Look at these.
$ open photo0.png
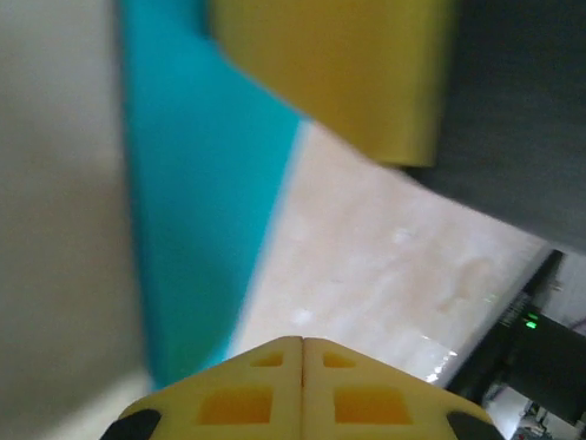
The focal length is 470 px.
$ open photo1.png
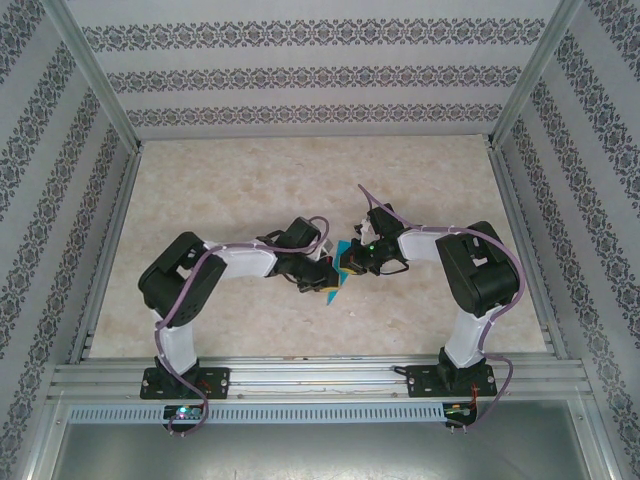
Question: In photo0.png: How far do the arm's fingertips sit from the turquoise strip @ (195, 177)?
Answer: approx. 43 mm

